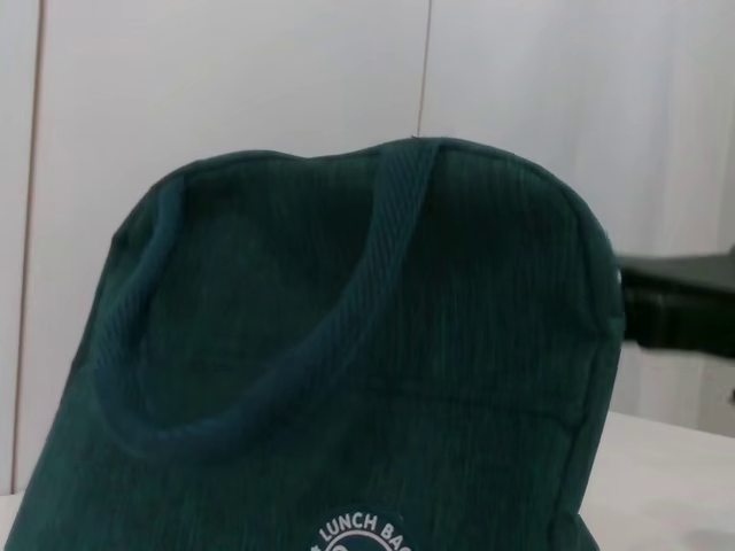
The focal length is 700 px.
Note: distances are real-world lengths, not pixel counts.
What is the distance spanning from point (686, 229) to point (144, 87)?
1.174 meters

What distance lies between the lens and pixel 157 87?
47.9cm

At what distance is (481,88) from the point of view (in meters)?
0.775

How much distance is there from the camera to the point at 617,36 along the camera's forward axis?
1.024 m

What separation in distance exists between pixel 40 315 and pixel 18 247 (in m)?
0.044

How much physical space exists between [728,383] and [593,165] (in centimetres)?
80.6

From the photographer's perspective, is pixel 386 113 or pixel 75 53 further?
pixel 386 113

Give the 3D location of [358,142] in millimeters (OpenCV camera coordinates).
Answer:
(-1, -124, 636)

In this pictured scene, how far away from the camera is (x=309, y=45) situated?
57.9 cm

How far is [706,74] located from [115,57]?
1.238 m

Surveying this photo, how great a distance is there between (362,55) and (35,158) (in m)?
0.310

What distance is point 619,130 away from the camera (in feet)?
3.498

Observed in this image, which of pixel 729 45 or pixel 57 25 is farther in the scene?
pixel 729 45

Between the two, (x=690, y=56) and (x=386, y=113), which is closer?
(x=386, y=113)

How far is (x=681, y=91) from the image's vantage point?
4.109 ft

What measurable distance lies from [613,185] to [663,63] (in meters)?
0.262

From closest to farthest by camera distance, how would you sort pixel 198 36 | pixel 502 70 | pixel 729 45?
pixel 198 36
pixel 502 70
pixel 729 45

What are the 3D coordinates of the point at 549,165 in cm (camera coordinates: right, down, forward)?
(24.5, -14.7, 91.0)

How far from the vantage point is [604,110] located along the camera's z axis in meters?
1.019

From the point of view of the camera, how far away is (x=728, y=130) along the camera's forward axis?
150.1 cm

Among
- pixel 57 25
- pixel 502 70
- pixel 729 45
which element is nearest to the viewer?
pixel 57 25

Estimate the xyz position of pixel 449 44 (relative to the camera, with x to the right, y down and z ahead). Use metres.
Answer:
(0.092, -0.242, 0.723)

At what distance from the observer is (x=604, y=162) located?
1.038 meters
